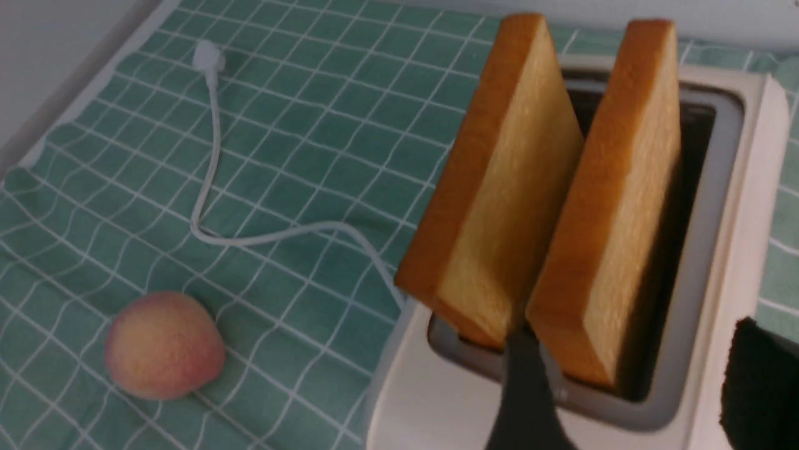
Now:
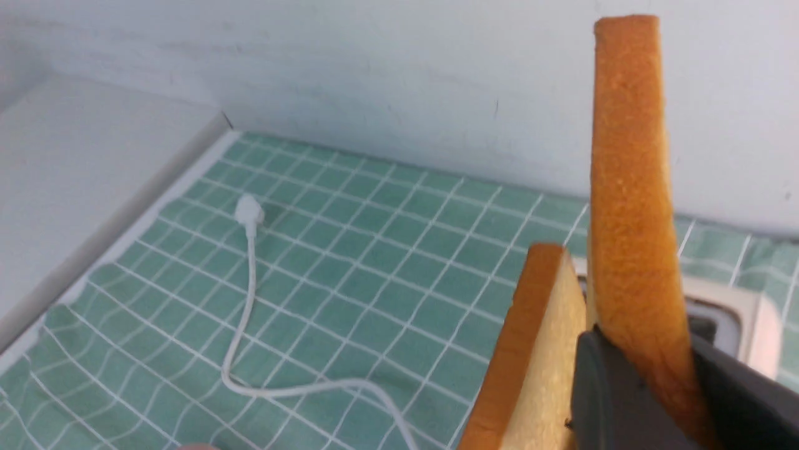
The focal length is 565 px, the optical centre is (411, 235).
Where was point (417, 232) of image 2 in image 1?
[393, 72]
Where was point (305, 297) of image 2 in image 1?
[274, 146]
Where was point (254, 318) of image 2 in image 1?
[222, 170]
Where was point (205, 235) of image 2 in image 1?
[166, 89]
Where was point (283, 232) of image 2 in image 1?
[247, 80]
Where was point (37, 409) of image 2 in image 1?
[4, 269]
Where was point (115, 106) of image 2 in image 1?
out of view
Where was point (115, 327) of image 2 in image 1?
[77, 187]
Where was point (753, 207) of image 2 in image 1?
[759, 16]
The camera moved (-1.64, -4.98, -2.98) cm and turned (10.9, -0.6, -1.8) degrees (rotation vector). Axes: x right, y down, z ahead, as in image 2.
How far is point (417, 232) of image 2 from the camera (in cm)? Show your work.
Match in image 1: (393, 72)
Lens distortion: small
Corrected for the turn = (393, 72) rotated by (-10.9, 0.6, 1.8) degrees = (403, 183)
Shift in y = 183 - 232 = -49 px
Pixels from centre = 183 - 235 = -52 px
Depth = (focal length * move down - pixels from centre * move ahead) / shift = (565 * (-4.98) - (-52) * (-2.98)) / (-49) = (-2813.7 - 154.96) / (-49) = -2968.66 / (-49) = 60.6 cm
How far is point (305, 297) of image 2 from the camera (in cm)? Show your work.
Match in image 1: (274, 146)
Lens distortion: small
Corrected for the turn = (274, 146) rotated by (-10.9, 0.6, 1.8) degrees = (283, 250)
Shift in y = 250 - 297 = -47 px
Pixels from centre = 250 - 235 = 15 px
Depth = (focal length * move down - pixels from centre * move ahead) / shift = (565 * (-4.98) - 15 * (-2.98)) / (-47) = (-2813.7 - (-44.7)) / (-47) = -2769 / (-47) = 58.9 cm
